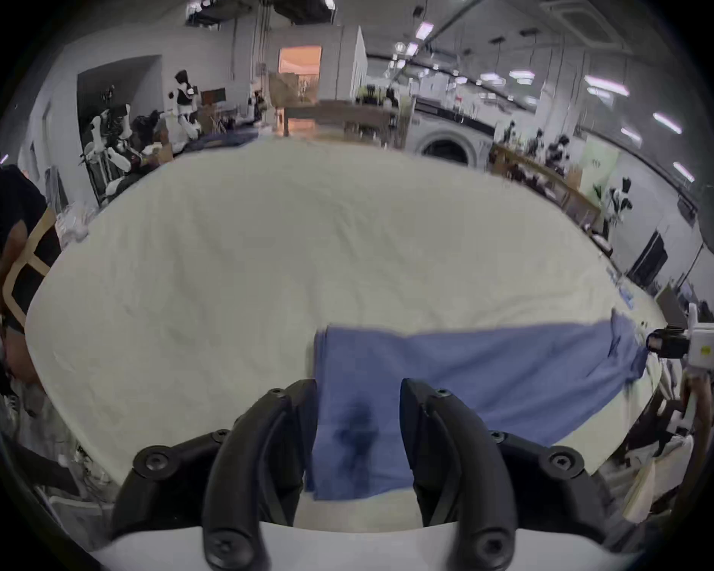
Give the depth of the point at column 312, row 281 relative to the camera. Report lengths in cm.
Estimated at 23.1 cm.
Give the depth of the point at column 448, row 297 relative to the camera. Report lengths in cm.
Estimated at 24.2 cm.
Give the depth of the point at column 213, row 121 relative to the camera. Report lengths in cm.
Estimated at 261.7 cm.
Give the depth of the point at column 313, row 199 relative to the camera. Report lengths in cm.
Estimated at 35.6 cm.
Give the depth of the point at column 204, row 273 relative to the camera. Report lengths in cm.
Estimated at 21.6 cm.
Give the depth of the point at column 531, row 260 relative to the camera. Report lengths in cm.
Estimated at 34.2 cm.
